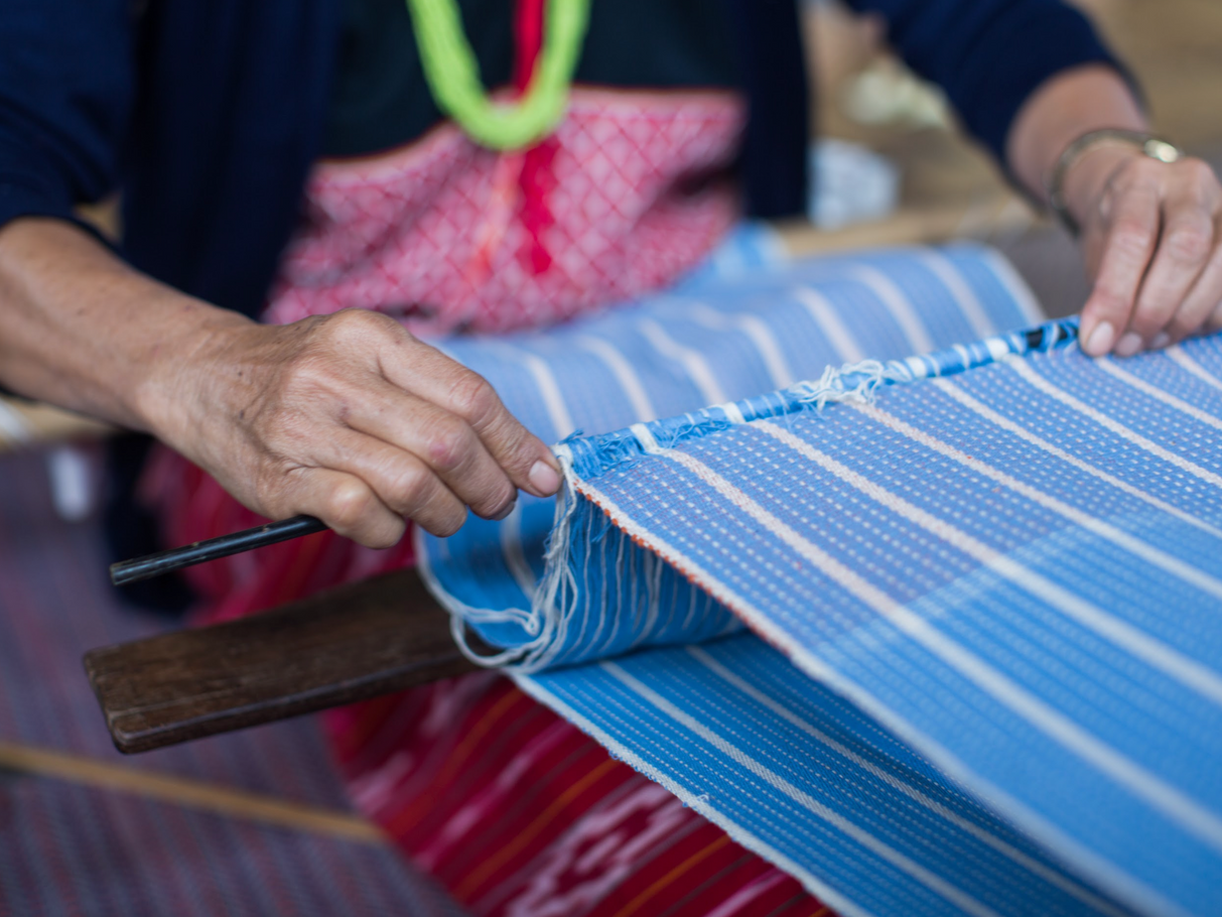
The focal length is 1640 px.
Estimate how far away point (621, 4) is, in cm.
94.1
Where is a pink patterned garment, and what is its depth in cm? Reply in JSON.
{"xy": [517, 216], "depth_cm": 94.4}
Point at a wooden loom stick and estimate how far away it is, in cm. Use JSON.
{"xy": [274, 663], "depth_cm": 66.1}
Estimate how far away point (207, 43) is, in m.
0.849
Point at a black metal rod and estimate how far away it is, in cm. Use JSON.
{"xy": [212, 548], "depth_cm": 58.0}
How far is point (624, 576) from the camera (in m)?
0.651
